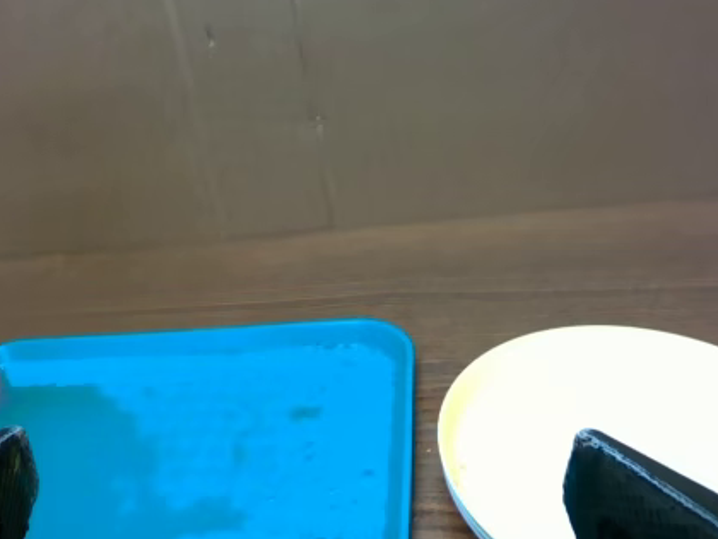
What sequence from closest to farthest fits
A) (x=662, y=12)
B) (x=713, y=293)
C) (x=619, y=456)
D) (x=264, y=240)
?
(x=619, y=456), (x=713, y=293), (x=662, y=12), (x=264, y=240)

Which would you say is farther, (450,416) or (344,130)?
(344,130)

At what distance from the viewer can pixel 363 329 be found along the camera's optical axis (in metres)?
0.44

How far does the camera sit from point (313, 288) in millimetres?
537

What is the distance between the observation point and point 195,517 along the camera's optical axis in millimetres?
310

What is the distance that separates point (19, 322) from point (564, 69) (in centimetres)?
62.1

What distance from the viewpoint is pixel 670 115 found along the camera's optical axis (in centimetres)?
55.9

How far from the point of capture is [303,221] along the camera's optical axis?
0.67 meters

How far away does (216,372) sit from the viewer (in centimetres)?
43.2

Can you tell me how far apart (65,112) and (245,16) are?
0.27m

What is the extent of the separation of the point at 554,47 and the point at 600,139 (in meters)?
0.10

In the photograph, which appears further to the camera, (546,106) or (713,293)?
(546,106)

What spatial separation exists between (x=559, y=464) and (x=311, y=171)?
42.4cm

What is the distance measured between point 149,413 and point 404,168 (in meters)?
0.37

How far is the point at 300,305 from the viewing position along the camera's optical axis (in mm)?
513

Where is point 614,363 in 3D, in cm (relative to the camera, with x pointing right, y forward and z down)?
(15.3, 35.4, 5.6)

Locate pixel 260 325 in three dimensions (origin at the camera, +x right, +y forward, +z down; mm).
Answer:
(-89, 493, 50)

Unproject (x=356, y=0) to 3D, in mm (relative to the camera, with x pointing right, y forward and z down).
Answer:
(-3, 549, -269)

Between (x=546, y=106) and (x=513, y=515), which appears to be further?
(x=546, y=106)

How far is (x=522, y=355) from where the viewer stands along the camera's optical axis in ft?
1.18

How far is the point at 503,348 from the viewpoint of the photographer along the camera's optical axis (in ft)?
1.18

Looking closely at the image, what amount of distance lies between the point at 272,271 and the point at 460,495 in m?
0.36

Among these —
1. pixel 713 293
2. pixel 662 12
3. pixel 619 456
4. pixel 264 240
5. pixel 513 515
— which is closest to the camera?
pixel 619 456
